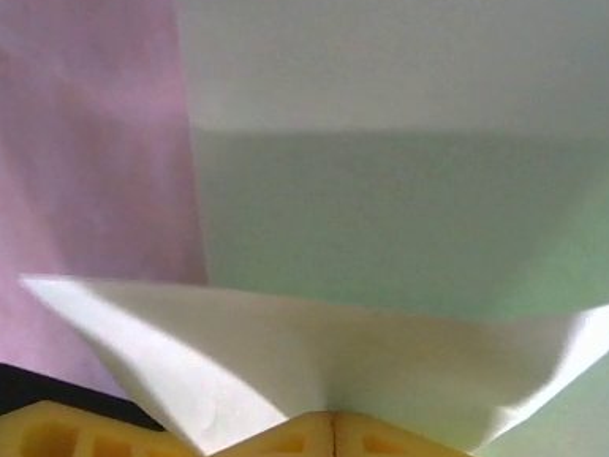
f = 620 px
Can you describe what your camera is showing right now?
Yellow gripper fingers at the bottom of the view are at the lower edge of a pale, thin sheet that looks like paper or cloth, with bright light falling on parts of it. Behind it is a pale greenish surface, with a pinkish-purple area on the left and a small dark patch at the lower left.

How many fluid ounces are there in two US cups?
16 fluid ounces

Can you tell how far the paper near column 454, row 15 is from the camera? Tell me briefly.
That's 7.7 centimeters.

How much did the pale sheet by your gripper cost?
I can't tell its price from a photo.

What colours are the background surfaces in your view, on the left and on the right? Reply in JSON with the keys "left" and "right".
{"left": "pinkish purple", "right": "pale grey-green"}

